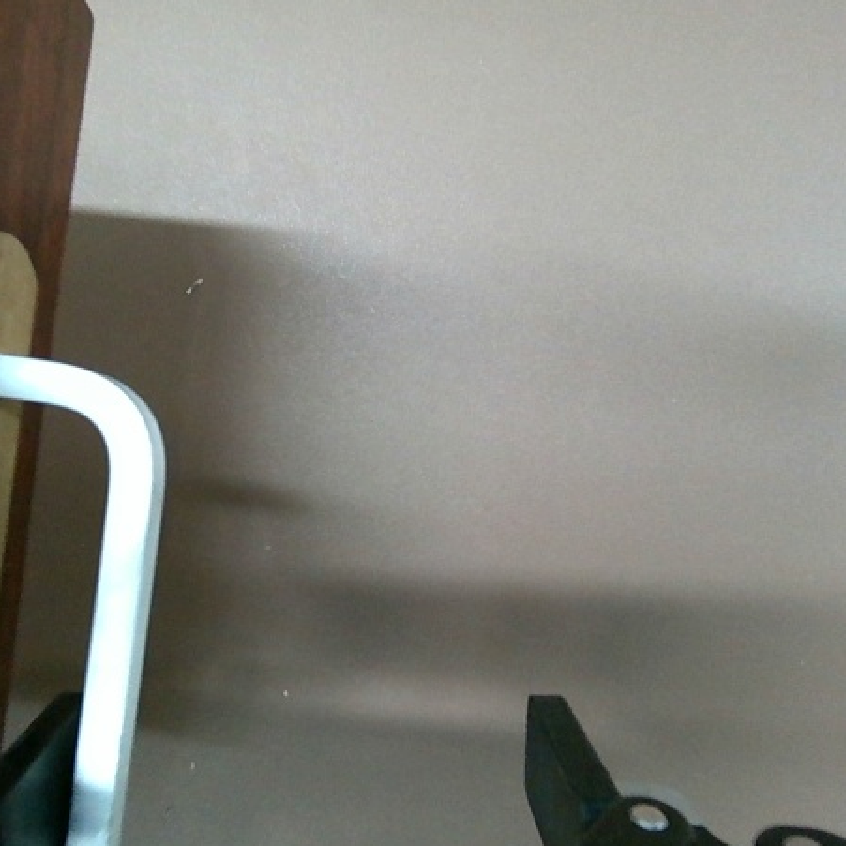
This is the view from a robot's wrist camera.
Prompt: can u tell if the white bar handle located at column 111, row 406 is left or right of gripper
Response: That's left.

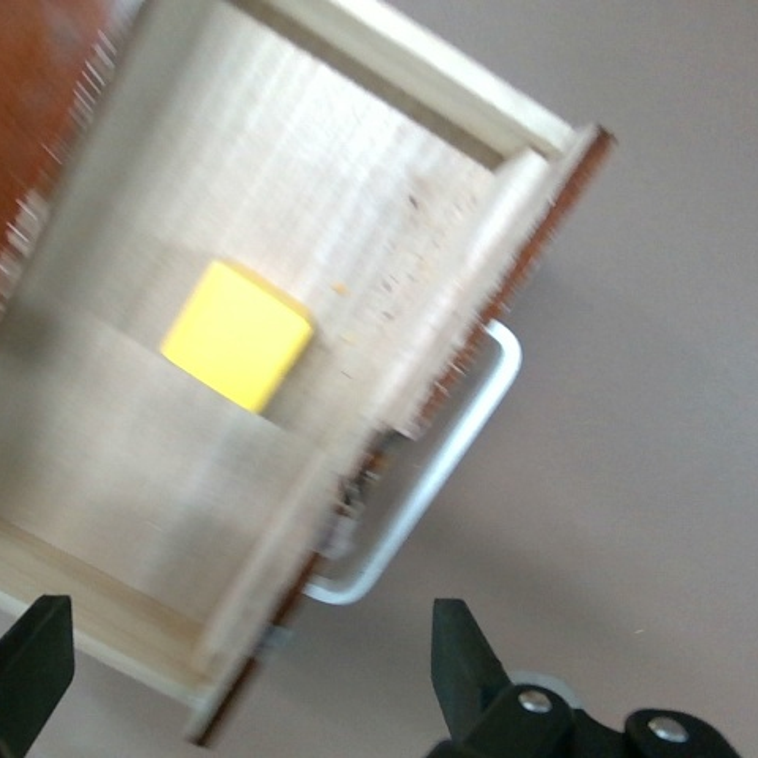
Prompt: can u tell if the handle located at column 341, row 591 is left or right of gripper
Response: That's right.

